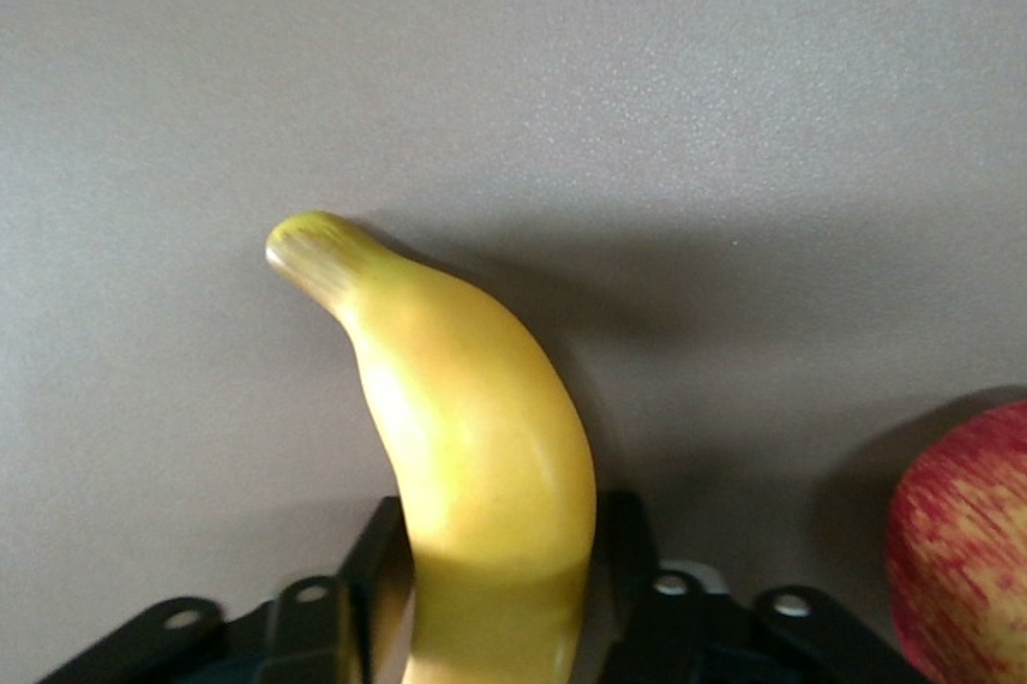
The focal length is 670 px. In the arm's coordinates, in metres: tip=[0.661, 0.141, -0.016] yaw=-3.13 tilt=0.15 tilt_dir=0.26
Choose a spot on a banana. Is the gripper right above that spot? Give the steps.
Banana: pixel (470, 405)
Going straight down, the gripper lands at: (512, 531)
Offset right in the picture ≈ 0.002 m
Offset up in the picture ≈ 0.044 m
Picture right, in the arm's axes = (cos(yaw), sin(yaw)) = (cos(-3.13), sin(-3.13)) = (-1.000, -0.012)
Picture up, in the arm's axes = (-sin(yaw), cos(yaw)) = (0.012, -1.000)
Move = offset right × picture right + offset up × picture up = 0.002 × (-1.000, -0.012) + 0.044 × (0.012, -1.000) = (-0.001, -0.044) m
Goal = tip + move = (0.661, 0.141) + (-0.001, -0.044) = (0.660, 0.097) m
Distance to move = √((-0.001)² + (-0.044)²) = 0.044 m
Lined up (within 0.02 m)? 0.044 ≥ 0.02, so no
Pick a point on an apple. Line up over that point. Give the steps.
Apple: pixel (991, 516)
Going straight down, the gripper lands at: (512, 531)
Offset right in the picture ≈ 0.090 m
Offset up in the picture ≈ 0.028 m
Picture right, in the arm's axes = (cos(yaw), sin(yaw)) = (cos(-3.13), sin(-3.13)) = (-1.000, -0.012)
Picture up, in the arm's axes = (-sin(yaw), cos(yaw)) = (0.012, -1.000)
Move = offset right × picture right + offset up × picture up = 0.090 × (-1.000, -0.012) + 0.028 × (0.012, -1.000) = (-0.090, -0.029) m
Goal = tip + move = (0.661, 0.141) + (-0.090, -0.029) = (0.571, 0.112) m
Distance to move = √((-0.090)² + (-0.029)²) = 0.095 m
Lined up already (within 0.02 m)? 0.095 ≥ 0.02, so no
